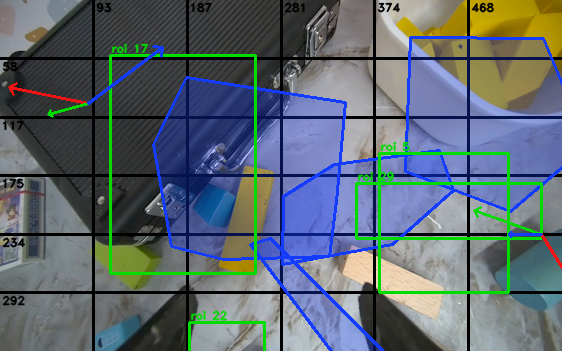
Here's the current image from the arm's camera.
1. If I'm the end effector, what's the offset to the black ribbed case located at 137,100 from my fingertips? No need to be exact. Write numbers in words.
left by twelve centimetres, up by seven centimetres, forward by eleven centimetres
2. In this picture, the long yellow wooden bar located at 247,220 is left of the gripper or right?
left
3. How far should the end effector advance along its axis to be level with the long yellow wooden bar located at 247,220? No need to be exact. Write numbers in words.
eight centimetres
